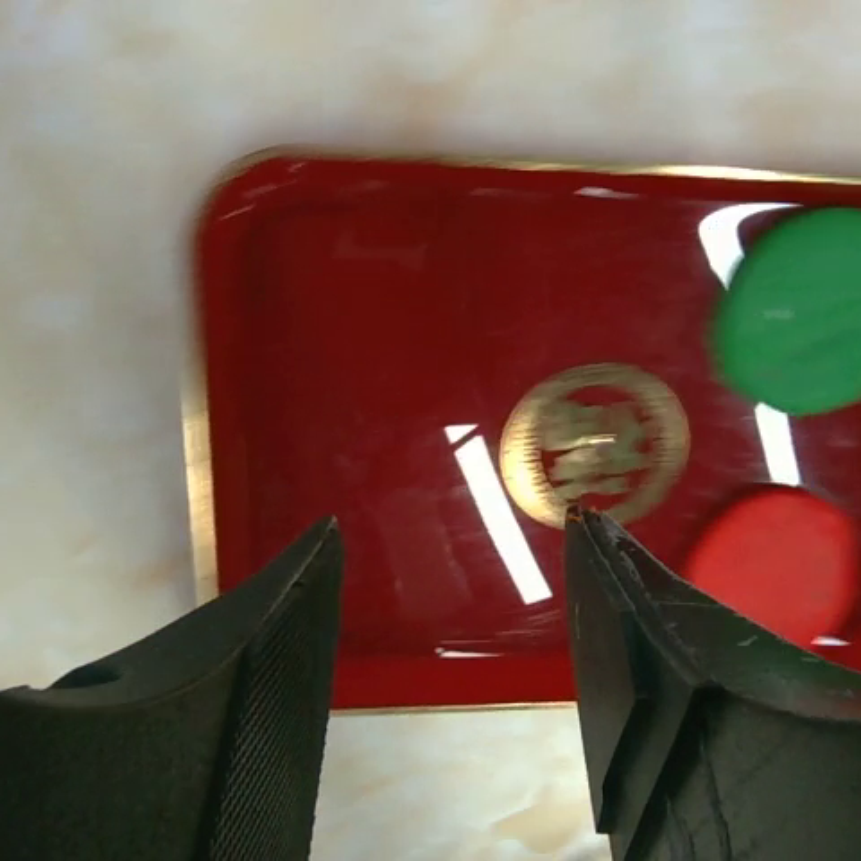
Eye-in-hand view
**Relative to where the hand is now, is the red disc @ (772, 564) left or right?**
right

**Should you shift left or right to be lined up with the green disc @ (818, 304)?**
right

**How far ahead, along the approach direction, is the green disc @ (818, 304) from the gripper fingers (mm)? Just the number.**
101

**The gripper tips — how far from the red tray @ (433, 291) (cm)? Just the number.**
10

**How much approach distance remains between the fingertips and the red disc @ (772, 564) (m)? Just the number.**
0.05

